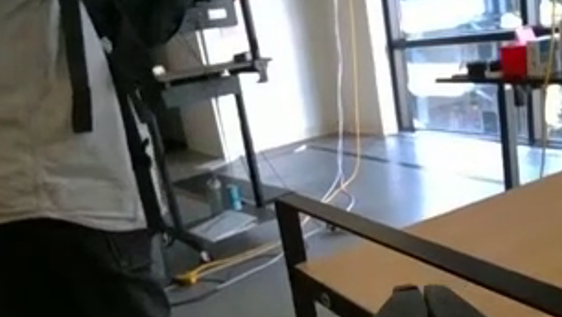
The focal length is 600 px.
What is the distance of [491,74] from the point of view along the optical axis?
95.44 inches

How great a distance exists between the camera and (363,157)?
13.823 feet

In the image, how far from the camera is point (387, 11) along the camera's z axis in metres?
4.416

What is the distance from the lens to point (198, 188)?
11.270 feet

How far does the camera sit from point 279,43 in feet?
14.745

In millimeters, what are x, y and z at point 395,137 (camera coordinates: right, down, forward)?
(875, -159, 4480)

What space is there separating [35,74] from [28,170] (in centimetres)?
10.2

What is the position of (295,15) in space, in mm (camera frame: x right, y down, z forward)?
(128, -1038, 4501)

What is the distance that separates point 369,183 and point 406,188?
1.005ft

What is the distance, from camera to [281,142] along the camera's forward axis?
15.185 feet

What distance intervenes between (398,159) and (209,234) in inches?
61.64

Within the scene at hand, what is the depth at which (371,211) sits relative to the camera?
3.115 meters

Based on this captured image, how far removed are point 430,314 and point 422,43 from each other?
4308 millimetres

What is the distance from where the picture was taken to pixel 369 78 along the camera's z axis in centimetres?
454.6

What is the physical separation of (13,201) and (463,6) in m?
3.677

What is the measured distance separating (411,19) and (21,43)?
3857 mm

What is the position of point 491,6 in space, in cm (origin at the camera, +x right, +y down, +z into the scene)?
(133.3, -96.3, 370.5)

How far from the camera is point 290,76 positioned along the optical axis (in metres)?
4.574
